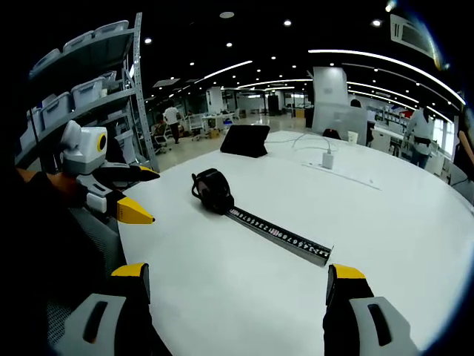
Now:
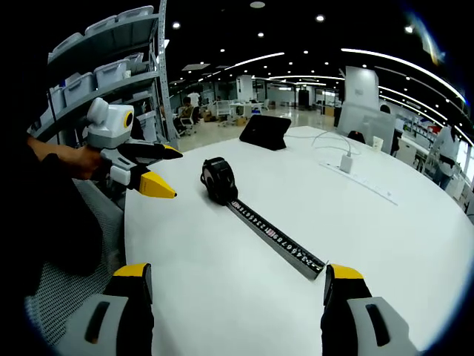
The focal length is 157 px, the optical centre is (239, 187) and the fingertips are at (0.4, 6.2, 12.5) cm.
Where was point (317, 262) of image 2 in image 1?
[324, 249]
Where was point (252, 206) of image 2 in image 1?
[250, 211]
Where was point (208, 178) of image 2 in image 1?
[203, 190]
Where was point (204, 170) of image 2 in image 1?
[198, 182]
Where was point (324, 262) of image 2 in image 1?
[329, 248]
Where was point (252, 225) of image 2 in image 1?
[255, 228]
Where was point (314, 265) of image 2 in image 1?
[321, 252]
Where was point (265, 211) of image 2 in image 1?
[264, 214]
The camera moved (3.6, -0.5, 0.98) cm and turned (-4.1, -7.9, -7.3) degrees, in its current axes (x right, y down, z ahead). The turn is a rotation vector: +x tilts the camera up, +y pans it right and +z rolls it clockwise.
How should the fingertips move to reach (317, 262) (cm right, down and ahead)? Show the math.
Match in image 1: (324, 249)
Lens distortion: large, but it mostly cancels out here
Without the rotation = (324, 249) rotated by (4.1, 7.9, 7.3) degrees = (343, 253)
Disparity in x = 343 - 317 = 26 px
Pixels from centre = 343 - 239 = 104 px
Depth = (focal length × move right - pixels from centre × move ahead) / disparity = (157 × 3.6 - 104 × 0.98) / 26 = (565.2 - 101.92) / 26 = 463.28 / 26 = 17.8 cm
Right of the camera ≈ 10.8 cm
Down from the camera ≈ 10.3 cm
From the fingertips = (right, down, depth) - fingertips = (10.8, 10.3, 17.8) - (0.4, 6.2, 12.5) = (10.4, 4.1, 5.3) cm
Is that point where the fingertips would close? no
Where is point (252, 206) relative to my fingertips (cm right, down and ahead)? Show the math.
Match in image 1: (250, 211)
Lens distortion: small
Without the rotation = (250, 211) rotated by (4.1, 7.9, 7.3) degrees = (269, 203)
Disparity in x = 269 - 252 = 17 px
Pixels from centre = 269 - 239 = 30 px
Depth = (focal length × move right - pixels from centre × move ahead) / disparity = (157 × 3.6 - 30 × 0.98) / 17 = (565.2 - 29.4) / 17 = 535.8 / 17 = 31.5 cm
Right of the camera = (x - centre x) × depth / focal length = (252 - 239) × 31.5 / 157 = 2.6 cm
Down from the camera = (y - centre y) × depth / focal length = (206 - 187) × 31.5 / 157 = 3.8 cm
From the fingertips = (right, down, depth) - fingertips = (2.6, 3.8, 31.5) - (0.4, 6.2, 12.5) = (2.2, -2.4, 19.0) cm
Is that point where the fingertips would close? no
